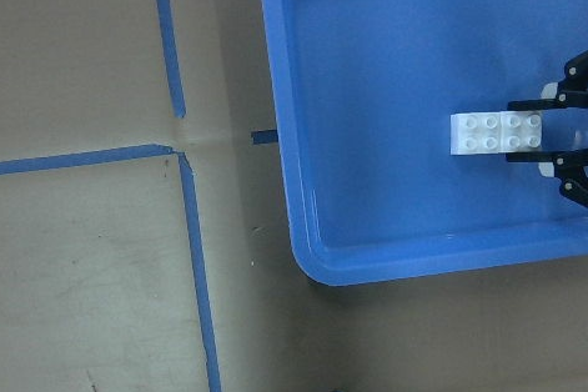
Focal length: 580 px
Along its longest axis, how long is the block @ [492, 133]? It's 2.7 inches long.
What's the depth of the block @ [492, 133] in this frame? 17.8 inches from the camera.
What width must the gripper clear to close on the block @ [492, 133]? About 1.3 inches across.
